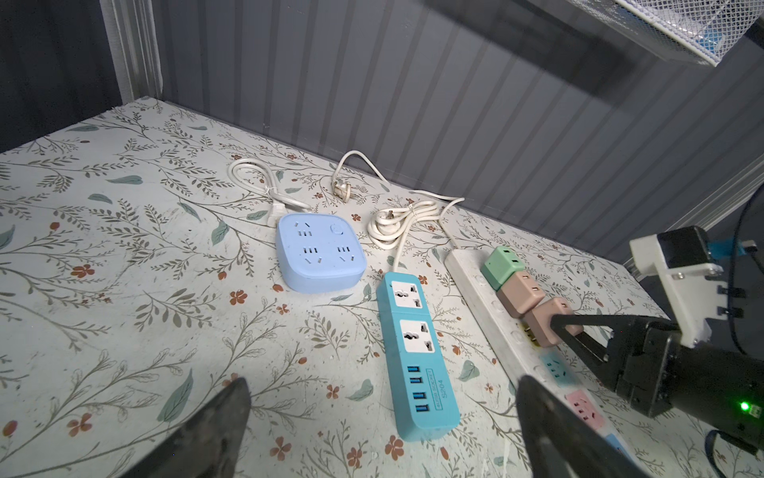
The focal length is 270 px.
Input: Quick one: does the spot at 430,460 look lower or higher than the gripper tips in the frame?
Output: Lower
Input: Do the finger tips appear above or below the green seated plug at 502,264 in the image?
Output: Below
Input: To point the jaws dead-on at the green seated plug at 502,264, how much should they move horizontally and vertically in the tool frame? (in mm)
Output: Right: 168 mm; down: 106 mm
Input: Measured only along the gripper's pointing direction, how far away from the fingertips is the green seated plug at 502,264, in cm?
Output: ~25.0 cm
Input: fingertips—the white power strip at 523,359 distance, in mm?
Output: ~282 mm
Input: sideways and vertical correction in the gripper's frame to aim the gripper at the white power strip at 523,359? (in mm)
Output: Right: 166 mm; down: 167 mm
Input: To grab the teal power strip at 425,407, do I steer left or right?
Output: Right
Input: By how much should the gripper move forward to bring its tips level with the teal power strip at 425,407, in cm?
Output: ~8.7 cm
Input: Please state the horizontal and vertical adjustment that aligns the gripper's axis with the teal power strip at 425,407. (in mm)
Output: Right: 40 mm; down: 141 mm
